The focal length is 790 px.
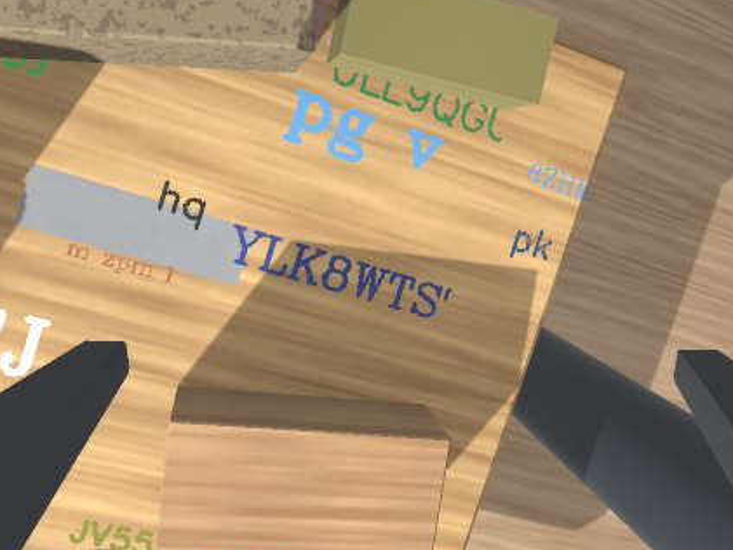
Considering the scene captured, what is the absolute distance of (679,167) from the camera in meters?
0.975

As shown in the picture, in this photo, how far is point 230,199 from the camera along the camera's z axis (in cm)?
22.1

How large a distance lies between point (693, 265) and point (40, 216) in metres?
0.938

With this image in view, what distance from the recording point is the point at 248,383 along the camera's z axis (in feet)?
0.757

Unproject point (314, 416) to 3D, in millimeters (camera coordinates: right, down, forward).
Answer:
(-14, 39, 215)

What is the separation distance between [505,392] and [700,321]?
867 mm

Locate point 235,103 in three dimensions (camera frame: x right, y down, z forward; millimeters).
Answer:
(-36, -47, 218)

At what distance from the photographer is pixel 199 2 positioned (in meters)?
0.159

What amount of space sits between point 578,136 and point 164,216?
12.4 centimetres

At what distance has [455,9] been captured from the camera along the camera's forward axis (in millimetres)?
194

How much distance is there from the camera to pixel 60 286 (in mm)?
218

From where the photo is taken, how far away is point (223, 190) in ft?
0.724

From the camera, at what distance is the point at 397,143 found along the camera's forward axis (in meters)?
0.227

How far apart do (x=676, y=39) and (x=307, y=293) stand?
87.4cm

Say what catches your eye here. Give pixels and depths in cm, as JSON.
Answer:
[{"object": "block", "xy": [441, 39], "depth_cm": 19.4}, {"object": "box", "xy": [115, 6], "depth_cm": 15.6}]
